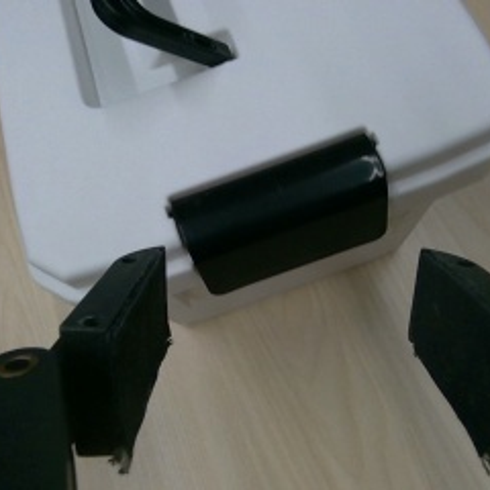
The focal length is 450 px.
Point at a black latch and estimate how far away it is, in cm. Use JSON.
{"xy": [299, 211], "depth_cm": 13.9}
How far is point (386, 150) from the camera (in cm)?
14.0
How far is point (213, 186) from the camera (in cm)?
14.4
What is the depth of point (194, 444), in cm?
25.7
